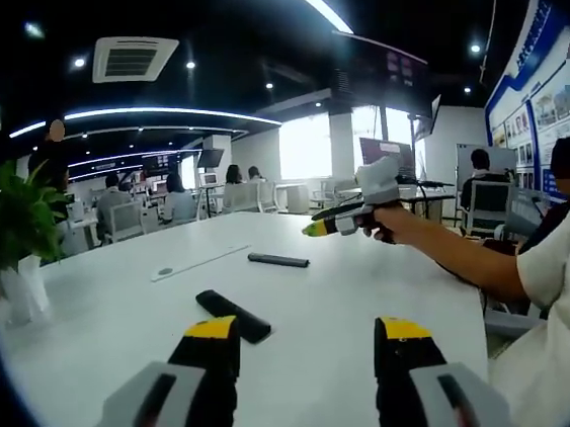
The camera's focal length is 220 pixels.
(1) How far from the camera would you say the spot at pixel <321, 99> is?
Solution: Roughly 444 cm.
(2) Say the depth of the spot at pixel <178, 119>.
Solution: Its depth is about 458 cm.
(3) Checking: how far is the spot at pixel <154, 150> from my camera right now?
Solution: Estimated at 573 cm.
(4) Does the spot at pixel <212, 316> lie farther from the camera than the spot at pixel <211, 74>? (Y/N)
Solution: N.
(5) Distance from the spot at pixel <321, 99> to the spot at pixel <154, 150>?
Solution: Close to 522 cm.
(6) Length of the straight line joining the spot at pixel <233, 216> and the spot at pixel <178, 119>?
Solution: I'd say 483 cm.
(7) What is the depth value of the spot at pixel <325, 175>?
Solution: The spot at pixel <325, 175> sits about 508 cm away.
